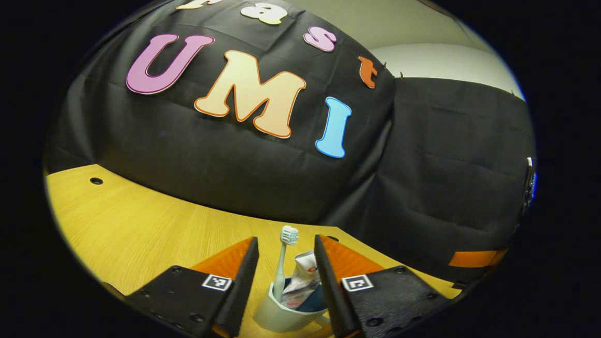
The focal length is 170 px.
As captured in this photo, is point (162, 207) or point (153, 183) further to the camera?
point (153, 183)

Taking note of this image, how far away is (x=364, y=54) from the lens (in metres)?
0.71

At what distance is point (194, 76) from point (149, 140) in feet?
0.90

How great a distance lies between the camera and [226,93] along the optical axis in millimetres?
446

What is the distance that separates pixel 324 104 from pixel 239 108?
0.34 meters

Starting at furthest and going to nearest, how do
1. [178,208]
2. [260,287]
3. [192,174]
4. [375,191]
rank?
1. [375,191]
2. [192,174]
3. [178,208]
4. [260,287]

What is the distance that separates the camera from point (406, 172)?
70.2cm

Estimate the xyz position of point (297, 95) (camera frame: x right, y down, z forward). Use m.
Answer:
(-0.008, -0.314, 0.567)

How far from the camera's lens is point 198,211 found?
419 mm

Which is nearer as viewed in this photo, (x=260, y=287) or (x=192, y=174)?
(x=260, y=287)

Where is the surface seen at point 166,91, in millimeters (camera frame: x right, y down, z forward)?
(-418, -281, 340)

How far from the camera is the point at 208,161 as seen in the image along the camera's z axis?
465 millimetres

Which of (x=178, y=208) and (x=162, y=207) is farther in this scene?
(x=178, y=208)

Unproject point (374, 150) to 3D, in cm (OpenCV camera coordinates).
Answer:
(39.6, -10.9, 81.7)

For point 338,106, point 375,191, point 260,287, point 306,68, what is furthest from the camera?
point 375,191

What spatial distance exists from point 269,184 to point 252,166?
0.320 ft

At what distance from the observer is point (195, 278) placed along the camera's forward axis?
0.06 meters

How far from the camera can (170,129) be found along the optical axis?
1.257 ft

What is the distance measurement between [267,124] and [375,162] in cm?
59.8

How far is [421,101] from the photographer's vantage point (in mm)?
667

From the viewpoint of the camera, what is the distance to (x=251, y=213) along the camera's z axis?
566mm

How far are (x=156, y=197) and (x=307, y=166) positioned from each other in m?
0.55

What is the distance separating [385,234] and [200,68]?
3.623 feet
